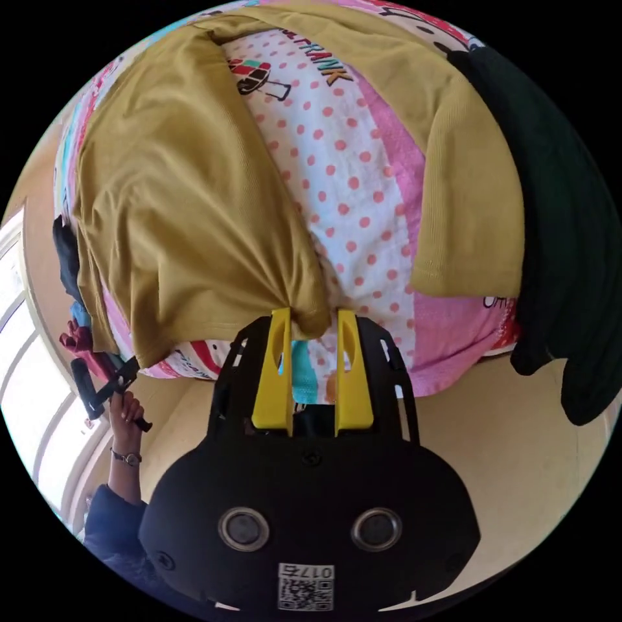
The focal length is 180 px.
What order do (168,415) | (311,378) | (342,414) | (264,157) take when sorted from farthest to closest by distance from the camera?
(168,415), (311,378), (264,157), (342,414)

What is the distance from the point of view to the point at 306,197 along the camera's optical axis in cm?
10.7

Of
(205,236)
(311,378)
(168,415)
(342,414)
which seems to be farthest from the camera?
(168,415)

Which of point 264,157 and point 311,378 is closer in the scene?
point 264,157

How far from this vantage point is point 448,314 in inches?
4.46

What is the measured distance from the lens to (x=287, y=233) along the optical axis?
0.115 meters

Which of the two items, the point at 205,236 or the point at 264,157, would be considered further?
the point at 205,236

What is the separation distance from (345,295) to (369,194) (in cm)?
7.1

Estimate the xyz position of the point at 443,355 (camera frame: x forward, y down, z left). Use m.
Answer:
(0.130, 0.031, -0.112)

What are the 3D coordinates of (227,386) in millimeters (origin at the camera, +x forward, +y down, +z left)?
(72, 29, 37)

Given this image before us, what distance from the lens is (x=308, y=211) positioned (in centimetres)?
11.2

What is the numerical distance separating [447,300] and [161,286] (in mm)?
254

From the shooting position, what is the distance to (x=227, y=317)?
6.11 inches

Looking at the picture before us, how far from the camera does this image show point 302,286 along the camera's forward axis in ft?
0.406

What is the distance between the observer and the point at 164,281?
0.465 ft

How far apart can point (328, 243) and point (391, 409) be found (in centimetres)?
10.4

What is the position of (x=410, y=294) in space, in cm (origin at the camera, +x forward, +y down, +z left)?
(11.5, -1.7, -6.8)

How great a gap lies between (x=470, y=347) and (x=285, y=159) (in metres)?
0.206

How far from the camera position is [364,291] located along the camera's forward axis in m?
0.125

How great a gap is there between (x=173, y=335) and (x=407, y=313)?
0.253 meters

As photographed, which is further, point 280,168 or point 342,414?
point 280,168

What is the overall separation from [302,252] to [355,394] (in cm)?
9.2

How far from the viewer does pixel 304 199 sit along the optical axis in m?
0.108
